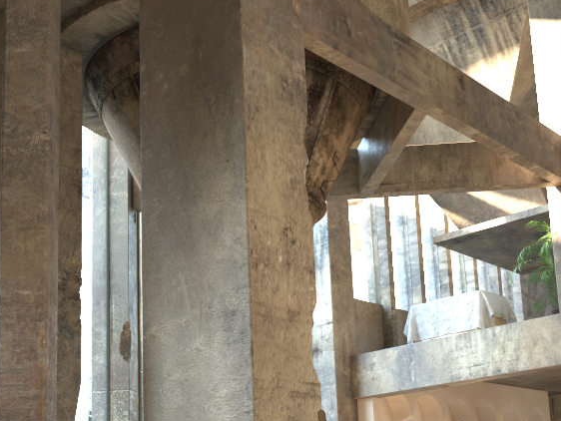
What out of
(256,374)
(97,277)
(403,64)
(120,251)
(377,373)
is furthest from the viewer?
(97,277)

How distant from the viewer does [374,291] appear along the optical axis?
52.8 m

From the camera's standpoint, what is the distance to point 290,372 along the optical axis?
5.58 metres

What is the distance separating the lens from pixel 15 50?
22.1 feet

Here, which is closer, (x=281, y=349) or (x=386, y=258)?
(x=281, y=349)

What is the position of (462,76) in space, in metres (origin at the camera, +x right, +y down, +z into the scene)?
(2.08, -1.52, 10.16)

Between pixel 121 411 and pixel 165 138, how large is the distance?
18.8 ft

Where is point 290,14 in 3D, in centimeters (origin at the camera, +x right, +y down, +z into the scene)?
(9, -138, 657)

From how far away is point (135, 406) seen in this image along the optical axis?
450 inches

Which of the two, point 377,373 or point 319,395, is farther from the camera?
point 377,373

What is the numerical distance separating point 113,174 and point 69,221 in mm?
3327

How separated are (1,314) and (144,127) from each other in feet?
5.54

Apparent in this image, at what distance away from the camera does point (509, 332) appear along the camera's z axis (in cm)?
1222

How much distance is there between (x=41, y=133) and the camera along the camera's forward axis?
652 cm

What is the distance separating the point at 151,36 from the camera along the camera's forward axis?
686 centimetres

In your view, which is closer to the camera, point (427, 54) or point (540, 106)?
point (427, 54)

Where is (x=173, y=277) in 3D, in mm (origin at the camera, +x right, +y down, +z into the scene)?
(-728, 465, 6084)

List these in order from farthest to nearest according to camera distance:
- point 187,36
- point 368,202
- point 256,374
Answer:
point 368,202 > point 187,36 > point 256,374

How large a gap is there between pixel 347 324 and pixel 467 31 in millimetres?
5098

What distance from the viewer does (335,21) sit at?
856 cm

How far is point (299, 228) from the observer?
6017mm

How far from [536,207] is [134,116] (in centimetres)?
798

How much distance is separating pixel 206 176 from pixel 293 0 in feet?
5.02
